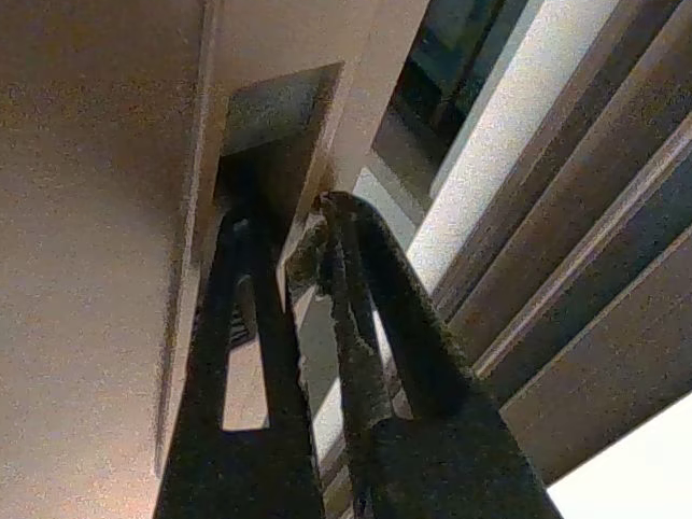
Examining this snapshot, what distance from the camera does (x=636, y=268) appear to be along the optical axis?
30.2 centimetres

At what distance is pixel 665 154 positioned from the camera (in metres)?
0.264

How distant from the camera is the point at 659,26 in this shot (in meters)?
0.238

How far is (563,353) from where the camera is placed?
0.355 m

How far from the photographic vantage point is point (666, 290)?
0.982 ft

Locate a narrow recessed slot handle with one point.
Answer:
(276,116)

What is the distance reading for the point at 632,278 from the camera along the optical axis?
1.006ft
